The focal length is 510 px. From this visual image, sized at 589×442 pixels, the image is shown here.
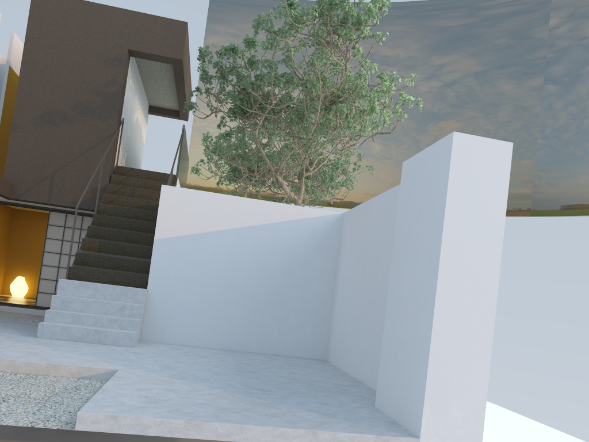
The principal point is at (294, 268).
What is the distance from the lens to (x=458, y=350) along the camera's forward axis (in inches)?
146

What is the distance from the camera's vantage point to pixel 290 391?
190 inches

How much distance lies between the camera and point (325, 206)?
2125 centimetres

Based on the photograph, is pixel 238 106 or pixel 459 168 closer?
pixel 459 168

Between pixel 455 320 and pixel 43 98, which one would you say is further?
pixel 43 98

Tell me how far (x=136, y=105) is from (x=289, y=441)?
9.52 metres

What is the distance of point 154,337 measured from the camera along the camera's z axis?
23.6 ft

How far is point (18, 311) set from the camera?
9492 mm

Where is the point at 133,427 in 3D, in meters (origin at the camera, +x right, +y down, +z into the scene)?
(-1.04, 1.02, 3.28)

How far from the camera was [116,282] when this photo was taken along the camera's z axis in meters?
7.31

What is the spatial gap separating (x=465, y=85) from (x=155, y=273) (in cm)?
1705

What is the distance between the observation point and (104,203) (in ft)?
28.6

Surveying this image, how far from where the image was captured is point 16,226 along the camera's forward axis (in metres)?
12.1

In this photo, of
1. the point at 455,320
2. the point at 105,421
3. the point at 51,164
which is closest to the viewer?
the point at 105,421

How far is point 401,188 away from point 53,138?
7.05 m

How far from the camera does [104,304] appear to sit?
675cm

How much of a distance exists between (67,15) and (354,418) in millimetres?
8964

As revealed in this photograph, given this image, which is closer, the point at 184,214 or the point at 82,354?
the point at 82,354

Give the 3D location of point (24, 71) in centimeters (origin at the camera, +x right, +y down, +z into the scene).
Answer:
(-479, -351, 900)

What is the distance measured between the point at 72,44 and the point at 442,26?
1624 centimetres

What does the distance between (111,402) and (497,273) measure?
2944mm

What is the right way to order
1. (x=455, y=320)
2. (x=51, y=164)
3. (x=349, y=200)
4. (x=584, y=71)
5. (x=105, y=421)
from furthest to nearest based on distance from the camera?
(x=349, y=200), (x=584, y=71), (x=51, y=164), (x=455, y=320), (x=105, y=421)

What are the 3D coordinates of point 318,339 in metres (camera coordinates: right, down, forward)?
(0.37, 1.06, 7.62)
